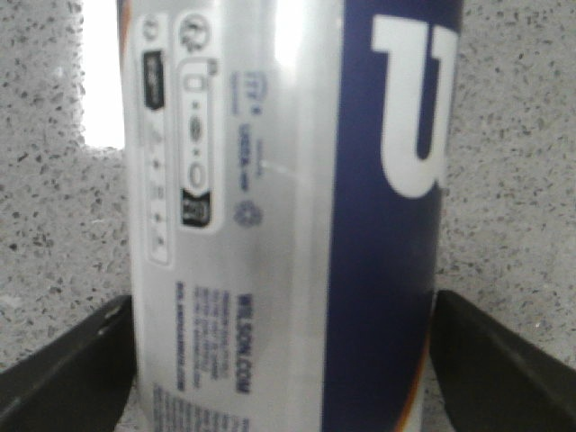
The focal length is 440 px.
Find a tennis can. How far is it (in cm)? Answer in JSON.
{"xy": [288, 225], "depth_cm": 7.2}
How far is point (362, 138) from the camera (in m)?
0.071
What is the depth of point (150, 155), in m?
0.077
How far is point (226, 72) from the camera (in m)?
0.067
